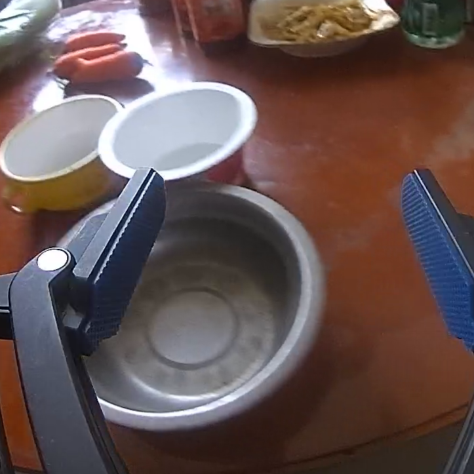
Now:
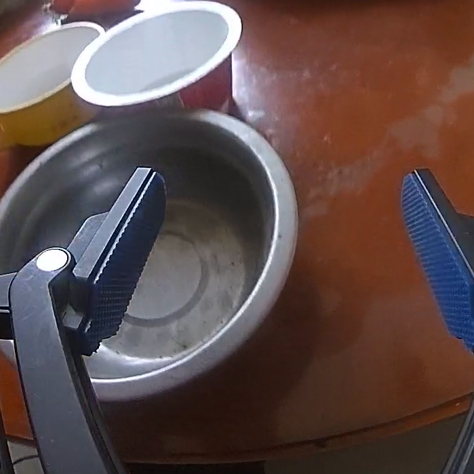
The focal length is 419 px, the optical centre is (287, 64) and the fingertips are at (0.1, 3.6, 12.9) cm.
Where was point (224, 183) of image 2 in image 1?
[244, 247]
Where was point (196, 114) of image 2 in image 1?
[220, 189]
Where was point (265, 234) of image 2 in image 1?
[291, 286]
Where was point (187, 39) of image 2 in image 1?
[203, 119]
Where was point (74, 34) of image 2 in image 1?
[90, 106]
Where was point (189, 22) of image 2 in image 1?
[203, 101]
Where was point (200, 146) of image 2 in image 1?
[222, 216]
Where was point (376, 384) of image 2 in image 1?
[390, 400]
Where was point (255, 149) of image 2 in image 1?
[272, 211]
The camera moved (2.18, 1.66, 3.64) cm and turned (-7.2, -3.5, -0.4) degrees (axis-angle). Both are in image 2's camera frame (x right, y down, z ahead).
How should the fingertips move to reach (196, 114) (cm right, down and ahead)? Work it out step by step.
Match in image 1: (220, 189)
Lens distortion: small
Corrected for the turn = (220, 189) rotated by (7.2, 3.5, 0.4) degrees = (247, 132)
Shift in x = 247 − 196 = 51 px
Pixels from centre = 247 − 287 = -40 px
Depth = (focal length × move right − pixels from centre × move ahead) / shift = (419 × 2.18 − (-40) × 3.64) / 51 = (913.42 − (-145.6)) / 51 = 1059.02 / 51 = 20.8 cm
Right of the camera = (x − centre x) × depth / focal length = (196 − 287) × 20.8 / 419 = -4.5 cm
Down from the camera = (y − centre y) × depth / focal length = (114 − 64) × 20.8 / 419 = 2.5 cm
From the fingertips = (right, down, depth) − fingertips = (-4.5, 2.5, 20.8) − (0.1, 3.6, 12.9) = (-4.6, -1.1, 7.9) cm
Would the fingertips close on that exact spot? no
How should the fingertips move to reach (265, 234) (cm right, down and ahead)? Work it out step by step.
Match in image 1: (291, 286)
Lens distortion: significant, but it mostly cancels in the depth
Corrected for the turn = (291, 286) rotated by (7.2, 3.5, 0.4) degrees = (314, 223)
Shift in x = 314 − 265 = 49 px
Pixels from centre = 314 − 287 = 27 px
Depth = (focal length × move right − pixels from centre × move ahead) / shift = (419 × 2.18 − 27 × 3.64) / 49 = (913.42 − 98.28) / 49 = 815.14 / 49 = 16.6 cm
Right of the camera ≈ -0.9 cm
Down from the camera ≈ 7.1 cm
From the fingertips = (right, down, depth) − fingertips = (-0.9, 7.1, 16.6) − (0.1, 3.6, 12.9) = (-1.0, 3.5, 3.7) cm
Would the fingertips close on that exact spot? no
